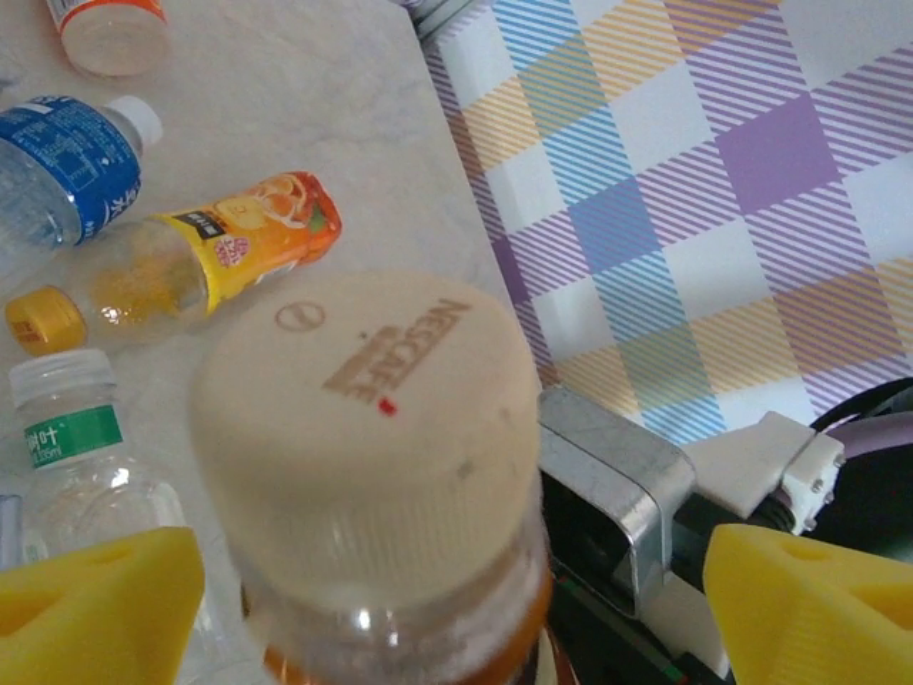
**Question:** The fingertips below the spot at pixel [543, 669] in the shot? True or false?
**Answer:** False.

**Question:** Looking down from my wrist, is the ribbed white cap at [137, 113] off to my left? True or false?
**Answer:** true

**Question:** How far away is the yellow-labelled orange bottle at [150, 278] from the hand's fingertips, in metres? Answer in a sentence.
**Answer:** The distance from the fingertips to the yellow-labelled orange bottle at [150, 278] is 0.268 m.

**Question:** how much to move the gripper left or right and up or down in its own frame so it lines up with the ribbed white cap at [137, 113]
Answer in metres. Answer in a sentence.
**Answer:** The alignment correction needed for the ribbed white cap at [137, 113] in the gripper's own frame is 0.175 m to the left and 0.052 m up.

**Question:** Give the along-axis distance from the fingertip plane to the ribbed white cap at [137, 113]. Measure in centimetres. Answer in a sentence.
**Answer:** Projected onto the approach axis, the distance from the fingertips to the ribbed white cap at [137, 113] comes to 27.1 cm.

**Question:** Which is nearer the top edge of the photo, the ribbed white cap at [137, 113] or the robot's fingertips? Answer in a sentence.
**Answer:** The ribbed white cap at [137, 113] is nearer the top of the photo than the robot's fingertips.

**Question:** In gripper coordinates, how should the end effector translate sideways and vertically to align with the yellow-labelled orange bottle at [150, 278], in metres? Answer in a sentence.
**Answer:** The sideways and vertical offset from the gripper's axis to the yellow-labelled orange bottle at [150, 278] is 0.159 m to the left and 0.026 m down.

